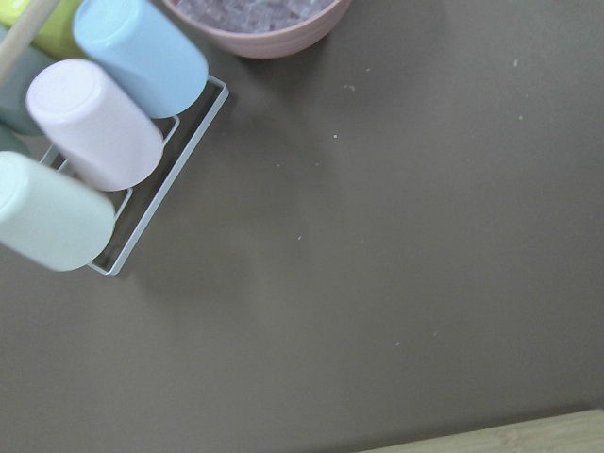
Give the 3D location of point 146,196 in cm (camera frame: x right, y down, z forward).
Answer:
(-15.8, -3.3, 44.6)

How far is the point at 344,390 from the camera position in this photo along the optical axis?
39.9 cm

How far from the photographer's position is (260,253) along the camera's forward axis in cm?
42.8

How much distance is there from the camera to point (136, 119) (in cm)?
33.4

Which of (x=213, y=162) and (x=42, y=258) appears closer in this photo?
(x=42, y=258)

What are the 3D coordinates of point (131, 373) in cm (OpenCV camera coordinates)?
(-16.3, 13.7, 41.8)

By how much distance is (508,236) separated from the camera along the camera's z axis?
0.411 meters

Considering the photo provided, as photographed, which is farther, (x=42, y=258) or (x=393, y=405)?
(x=393, y=405)

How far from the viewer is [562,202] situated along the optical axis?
0.412m

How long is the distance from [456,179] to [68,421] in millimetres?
437

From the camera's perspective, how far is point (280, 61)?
0.464 m

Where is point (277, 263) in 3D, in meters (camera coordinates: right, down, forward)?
(-0.024, 0.034, 0.425)

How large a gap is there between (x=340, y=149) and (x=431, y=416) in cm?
26.3

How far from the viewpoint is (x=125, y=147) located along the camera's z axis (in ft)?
1.088

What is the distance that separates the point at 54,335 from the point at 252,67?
33.8cm

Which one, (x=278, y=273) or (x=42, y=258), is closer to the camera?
(x=42, y=258)

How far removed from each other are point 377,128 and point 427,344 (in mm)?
214

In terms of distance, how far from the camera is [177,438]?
0.404 metres

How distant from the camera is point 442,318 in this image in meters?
0.402

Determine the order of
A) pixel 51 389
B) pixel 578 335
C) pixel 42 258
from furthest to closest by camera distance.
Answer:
pixel 51 389 → pixel 578 335 → pixel 42 258

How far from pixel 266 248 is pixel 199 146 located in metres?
0.129

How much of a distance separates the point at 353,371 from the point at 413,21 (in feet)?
1.177

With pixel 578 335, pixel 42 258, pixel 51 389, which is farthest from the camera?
pixel 51 389
